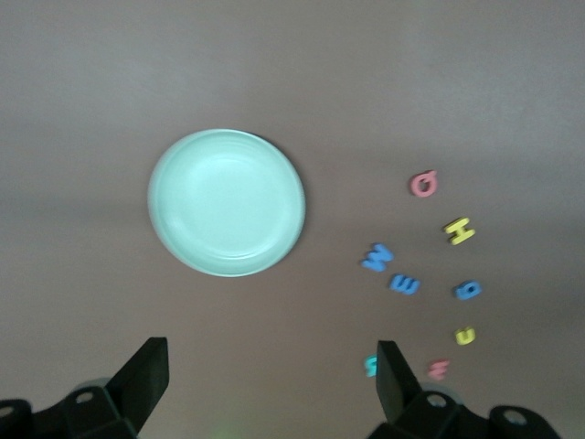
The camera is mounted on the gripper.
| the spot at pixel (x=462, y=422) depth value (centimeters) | 10.0 |
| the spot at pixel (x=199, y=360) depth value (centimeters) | 56.4 |
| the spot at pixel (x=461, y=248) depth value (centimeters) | 51.5 |
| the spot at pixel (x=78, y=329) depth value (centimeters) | 54.5 |
